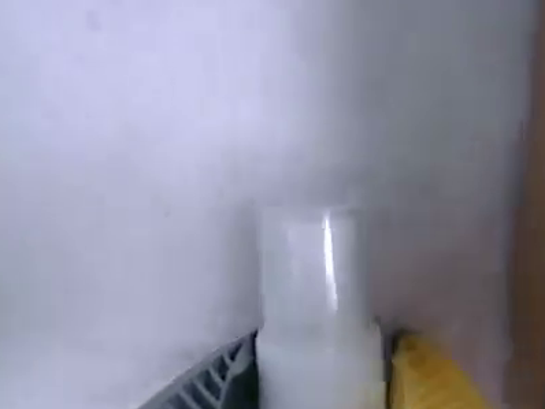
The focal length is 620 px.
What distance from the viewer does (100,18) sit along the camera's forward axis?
0.372 ft

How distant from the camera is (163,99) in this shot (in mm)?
117

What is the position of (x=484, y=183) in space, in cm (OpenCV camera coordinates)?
(4.1, -0.4, 12.0)

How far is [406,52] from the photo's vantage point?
11.3 cm

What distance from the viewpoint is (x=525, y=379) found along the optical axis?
0.402 ft

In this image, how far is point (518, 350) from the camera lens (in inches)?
4.93

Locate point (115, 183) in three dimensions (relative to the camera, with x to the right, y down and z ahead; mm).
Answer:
(-31, -4, 123)

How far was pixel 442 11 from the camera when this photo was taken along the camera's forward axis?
0.110 meters

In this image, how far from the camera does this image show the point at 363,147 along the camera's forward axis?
118 mm

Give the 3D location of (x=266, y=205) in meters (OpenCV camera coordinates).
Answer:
(-0.001, 0.000, 0.123)

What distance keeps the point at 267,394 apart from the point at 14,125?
0.229 feet

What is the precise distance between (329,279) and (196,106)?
0.041 metres

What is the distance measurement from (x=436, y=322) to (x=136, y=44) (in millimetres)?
82

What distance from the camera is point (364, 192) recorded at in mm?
122

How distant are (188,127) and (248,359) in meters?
0.046

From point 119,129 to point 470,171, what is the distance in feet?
0.221

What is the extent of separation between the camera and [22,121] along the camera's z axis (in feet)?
0.393

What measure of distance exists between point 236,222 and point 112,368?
4.4 cm
